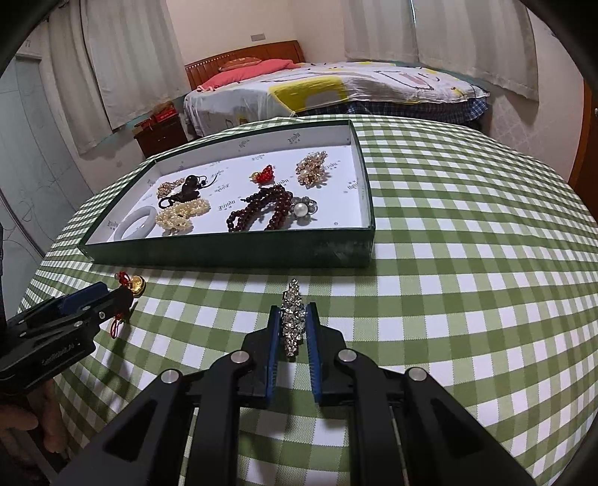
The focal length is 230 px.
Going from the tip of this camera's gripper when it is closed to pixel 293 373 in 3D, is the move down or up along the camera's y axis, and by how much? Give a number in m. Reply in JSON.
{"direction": "down", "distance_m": 0.025}

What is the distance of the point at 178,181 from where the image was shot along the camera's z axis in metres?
0.30

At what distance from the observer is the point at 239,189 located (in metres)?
0.24

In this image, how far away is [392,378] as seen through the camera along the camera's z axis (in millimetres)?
65

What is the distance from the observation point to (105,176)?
5.898 feet

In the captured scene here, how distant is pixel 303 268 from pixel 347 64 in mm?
1913

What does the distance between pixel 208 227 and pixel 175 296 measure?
75mm

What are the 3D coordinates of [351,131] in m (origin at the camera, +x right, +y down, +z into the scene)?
(0.074, -0.154, 0.246)

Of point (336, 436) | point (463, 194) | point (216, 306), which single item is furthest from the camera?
point (463, 194)

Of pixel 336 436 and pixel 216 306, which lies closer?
pixel 336 436

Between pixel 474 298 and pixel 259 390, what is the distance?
13.7 cm

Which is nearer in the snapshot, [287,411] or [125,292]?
[287,411]

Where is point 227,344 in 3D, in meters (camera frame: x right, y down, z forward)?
(-0.038, 0.053, 0.127)

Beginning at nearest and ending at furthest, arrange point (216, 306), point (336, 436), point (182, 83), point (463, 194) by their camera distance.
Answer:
point (336, 436)
point (216, 306)
point (463, 194)
point (182, 83)

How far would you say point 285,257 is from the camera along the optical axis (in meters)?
0.15

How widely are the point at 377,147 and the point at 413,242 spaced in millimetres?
174

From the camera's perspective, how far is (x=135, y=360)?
4.93 inches

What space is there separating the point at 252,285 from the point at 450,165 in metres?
0.27

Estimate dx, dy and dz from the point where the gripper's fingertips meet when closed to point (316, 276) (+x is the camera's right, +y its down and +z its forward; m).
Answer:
(0.015, -0.024, 0.019)

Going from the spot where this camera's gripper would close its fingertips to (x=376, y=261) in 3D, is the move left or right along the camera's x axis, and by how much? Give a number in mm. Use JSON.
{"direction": "right", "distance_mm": 56}

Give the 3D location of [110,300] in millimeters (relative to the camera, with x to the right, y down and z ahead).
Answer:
(-139, 33, 133)

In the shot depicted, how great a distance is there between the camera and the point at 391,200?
18.6cm

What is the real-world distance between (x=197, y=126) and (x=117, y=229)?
1.73 m

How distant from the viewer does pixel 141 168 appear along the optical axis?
17.15 inches

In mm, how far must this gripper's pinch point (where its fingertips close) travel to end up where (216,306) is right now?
54

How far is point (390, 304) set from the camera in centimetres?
12.4

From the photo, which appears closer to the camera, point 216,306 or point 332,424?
point 332,424
